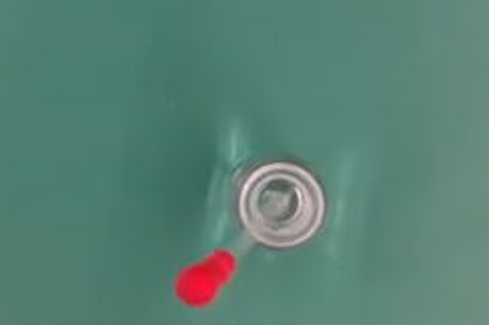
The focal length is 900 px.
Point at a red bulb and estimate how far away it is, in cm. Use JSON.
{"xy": [201, 281], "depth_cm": 46.3}
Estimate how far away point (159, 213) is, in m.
0.471
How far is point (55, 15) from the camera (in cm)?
47.9
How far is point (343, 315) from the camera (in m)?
0.462
